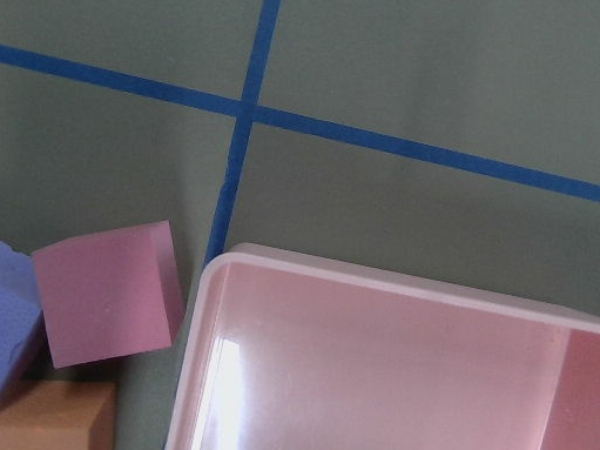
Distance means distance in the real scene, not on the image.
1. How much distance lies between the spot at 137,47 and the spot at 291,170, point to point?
11.6 cm.
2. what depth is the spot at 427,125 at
33.3 cm.
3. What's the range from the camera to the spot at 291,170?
32.7 cm.
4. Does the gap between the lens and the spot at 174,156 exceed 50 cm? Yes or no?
No.
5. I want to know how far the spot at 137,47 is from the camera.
30.9 cm.
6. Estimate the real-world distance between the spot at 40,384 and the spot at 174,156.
15.5 cm.
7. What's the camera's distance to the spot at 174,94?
31.4 cm.
